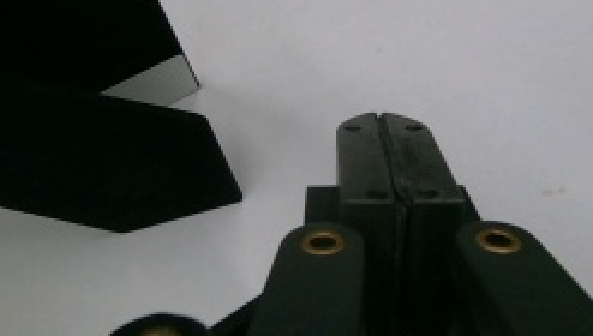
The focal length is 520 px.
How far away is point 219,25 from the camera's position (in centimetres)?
24.7

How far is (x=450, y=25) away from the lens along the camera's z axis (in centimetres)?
22.8

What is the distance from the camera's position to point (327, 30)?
0.236 m

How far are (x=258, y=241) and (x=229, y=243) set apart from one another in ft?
0.034

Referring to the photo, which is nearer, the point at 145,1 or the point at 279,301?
the point at 279,301

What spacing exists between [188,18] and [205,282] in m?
0.131

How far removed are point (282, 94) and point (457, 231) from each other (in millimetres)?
153

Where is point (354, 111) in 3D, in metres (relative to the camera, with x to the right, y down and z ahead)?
(0.024, -0.023, 0.214)

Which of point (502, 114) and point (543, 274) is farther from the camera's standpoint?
point (502, 114)

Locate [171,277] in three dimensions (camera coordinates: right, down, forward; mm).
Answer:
(-43, 38, 191)

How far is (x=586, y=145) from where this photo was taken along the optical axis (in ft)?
0.629

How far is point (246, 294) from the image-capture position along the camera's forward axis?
0.605 feet

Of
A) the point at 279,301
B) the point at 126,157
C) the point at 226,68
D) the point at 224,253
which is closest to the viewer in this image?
the point at 279,301

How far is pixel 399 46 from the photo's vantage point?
0.742 feet

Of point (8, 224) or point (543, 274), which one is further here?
point (8, 224)

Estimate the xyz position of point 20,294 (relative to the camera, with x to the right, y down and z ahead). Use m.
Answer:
(-0.097, 0.044, 0.197)

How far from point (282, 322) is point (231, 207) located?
5.65 inches

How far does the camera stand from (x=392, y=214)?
0.079 m

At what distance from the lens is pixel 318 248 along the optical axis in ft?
0.245

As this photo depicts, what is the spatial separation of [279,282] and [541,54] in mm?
194

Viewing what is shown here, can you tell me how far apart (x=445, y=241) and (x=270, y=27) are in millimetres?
184

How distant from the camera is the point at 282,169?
205 mm

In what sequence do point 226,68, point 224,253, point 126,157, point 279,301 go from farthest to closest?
point 226,68
point 224,253
point 126,157
point 279,301
